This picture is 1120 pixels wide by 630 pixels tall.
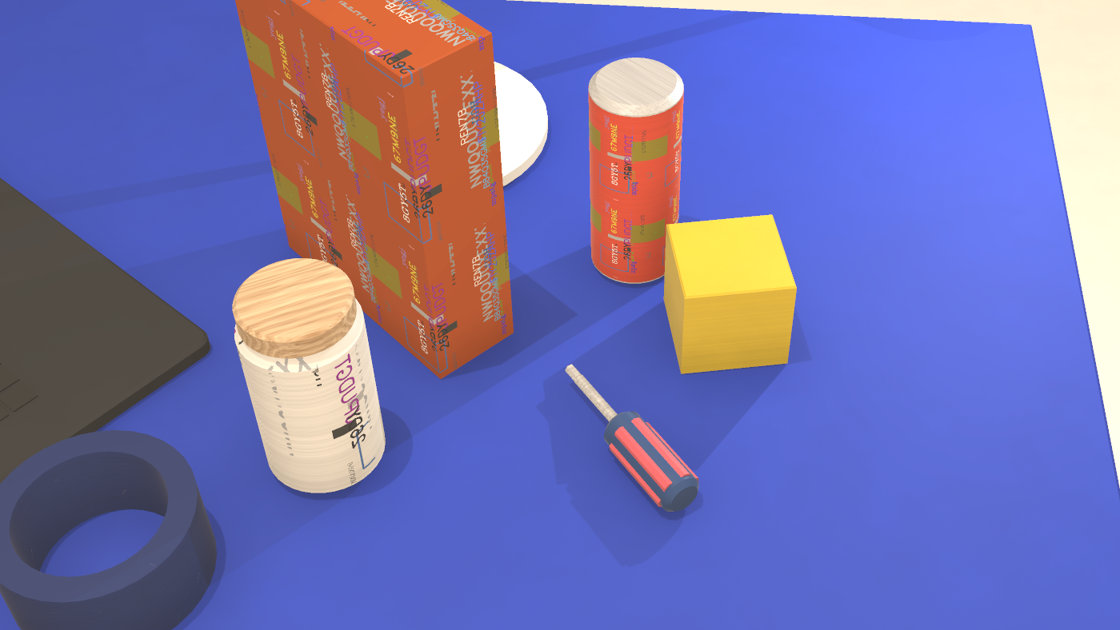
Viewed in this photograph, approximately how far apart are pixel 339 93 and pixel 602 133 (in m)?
0.150

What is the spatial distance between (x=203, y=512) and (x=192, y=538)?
2.3cm

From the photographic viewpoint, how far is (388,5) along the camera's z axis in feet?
2.316

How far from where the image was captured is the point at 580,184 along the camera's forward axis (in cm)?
93.1

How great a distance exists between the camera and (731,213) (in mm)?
906

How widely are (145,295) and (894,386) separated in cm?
44.4

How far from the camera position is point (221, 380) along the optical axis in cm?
81.5

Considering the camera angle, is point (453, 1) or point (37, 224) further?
point (453, 1)

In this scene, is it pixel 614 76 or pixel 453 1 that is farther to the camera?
pixel 453 1

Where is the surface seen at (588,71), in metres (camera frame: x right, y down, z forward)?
(0.021, -0.176, 1.021)

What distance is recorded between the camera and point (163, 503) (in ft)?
2.408

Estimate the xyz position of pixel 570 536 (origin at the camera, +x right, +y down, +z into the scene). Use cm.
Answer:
(0.5, 11.4, 73.0)

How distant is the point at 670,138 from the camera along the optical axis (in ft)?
2.586

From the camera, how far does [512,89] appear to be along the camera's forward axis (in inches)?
38.49

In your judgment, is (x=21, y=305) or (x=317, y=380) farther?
(x=21, y=305)

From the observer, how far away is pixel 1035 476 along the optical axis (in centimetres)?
74.9

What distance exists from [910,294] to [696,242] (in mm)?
147
